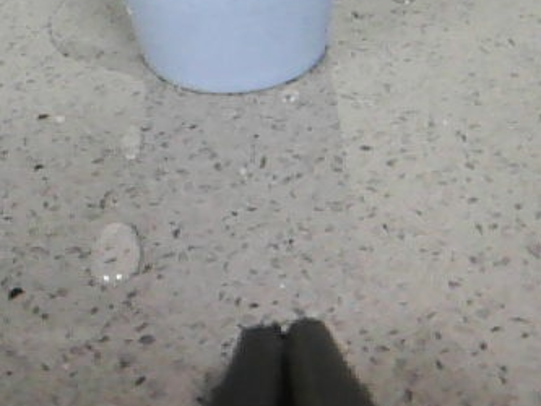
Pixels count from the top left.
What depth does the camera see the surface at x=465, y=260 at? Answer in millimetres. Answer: 183 mm
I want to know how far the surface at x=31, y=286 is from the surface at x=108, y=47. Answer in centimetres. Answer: 9.8 cm
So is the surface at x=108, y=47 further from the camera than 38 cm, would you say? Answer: no
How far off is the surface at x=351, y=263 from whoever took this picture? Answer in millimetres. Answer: 183 mm
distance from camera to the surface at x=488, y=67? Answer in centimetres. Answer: 23.9 cm
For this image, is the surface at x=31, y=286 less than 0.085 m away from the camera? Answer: no
